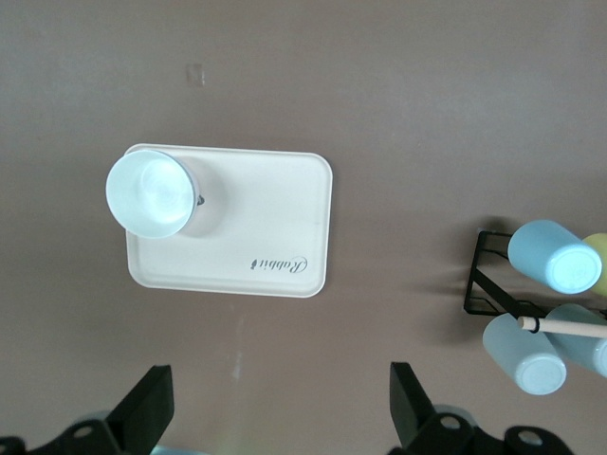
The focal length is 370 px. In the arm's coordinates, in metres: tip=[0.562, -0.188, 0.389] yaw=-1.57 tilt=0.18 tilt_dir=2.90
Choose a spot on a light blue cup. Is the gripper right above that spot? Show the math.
Light blue cup: pixel (546, 253)
Spot straight below the gripper: (311, 203)
Error right in the image ~ 0.264 m
Error up in the image ~ -0.030 m
Image right, in the arm's axes = (cos(yaw), sin(yaw)) = (cos(-1.57), sin(-1.57)) = (0.001, -1.000)
Image up, in the arm's axes = (-sin(yaw), cos(yaw)) = (1.000, 0.001)
Move = error right * image right + error up * image up = 0.264 * (0.001, -1.000) + (-0.030) * (1.000, 0.001) = (-0.030, -0.264) m
Goal = tip + move = (0.562, -0.188) + (-0.030, -0.264) = (0.532, -0.452) m
Length of the move = sqrt((-0.030)**2 + (-0.264)**2) = 0.266 m
Lined up (within 0.02 m)? 0.266 >= 0.02, so no
